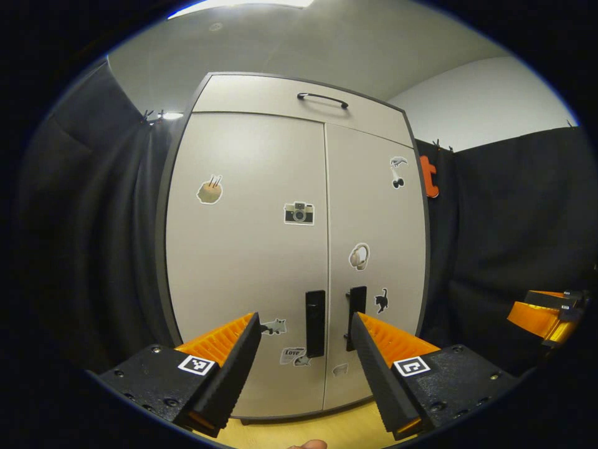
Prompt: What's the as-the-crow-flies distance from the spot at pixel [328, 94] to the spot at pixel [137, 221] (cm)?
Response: about 74.5 cm

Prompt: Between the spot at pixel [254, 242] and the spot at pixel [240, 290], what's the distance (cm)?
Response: about 7.3 cm

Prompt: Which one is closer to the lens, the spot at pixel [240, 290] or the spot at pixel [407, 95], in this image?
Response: the spot at pixel [240, 290]

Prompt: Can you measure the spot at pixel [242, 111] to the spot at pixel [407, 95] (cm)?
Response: about 228.7 cm

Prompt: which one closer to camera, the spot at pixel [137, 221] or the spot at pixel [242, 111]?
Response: the spot at pixel [242, 111]

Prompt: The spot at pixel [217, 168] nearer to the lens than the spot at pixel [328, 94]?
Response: yes

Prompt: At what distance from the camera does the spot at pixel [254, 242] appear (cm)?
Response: about 24.6 cm

